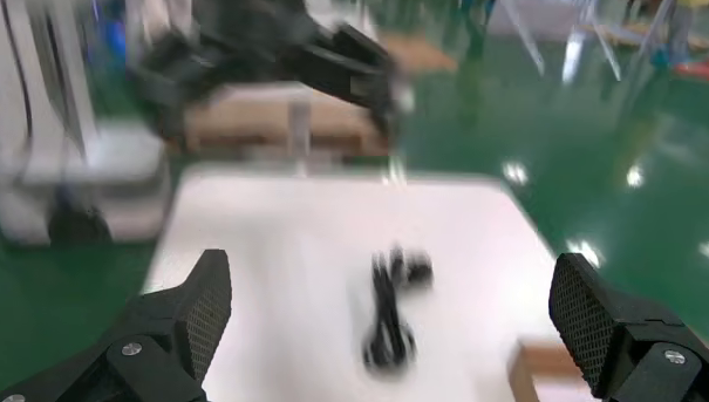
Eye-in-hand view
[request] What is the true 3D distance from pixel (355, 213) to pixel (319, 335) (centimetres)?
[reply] Around 24 cm.
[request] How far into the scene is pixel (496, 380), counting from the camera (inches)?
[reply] Around 21 in.
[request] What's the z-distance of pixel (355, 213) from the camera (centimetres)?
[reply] Around 77 cm.
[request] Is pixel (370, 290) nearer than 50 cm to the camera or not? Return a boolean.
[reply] False
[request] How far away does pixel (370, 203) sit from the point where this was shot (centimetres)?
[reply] Around 79 cm.
